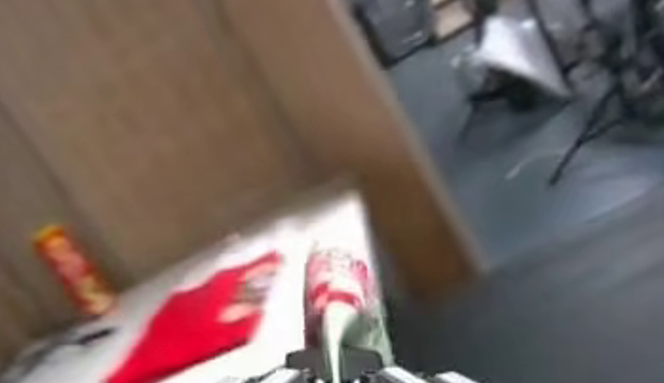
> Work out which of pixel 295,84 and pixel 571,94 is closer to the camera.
Pixel 295,84.
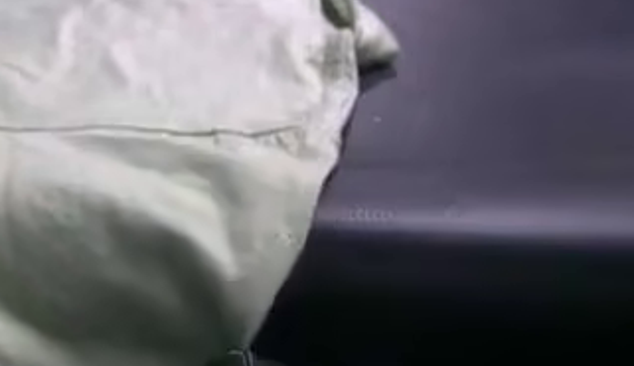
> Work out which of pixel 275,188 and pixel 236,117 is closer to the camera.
Pixel 275,188.
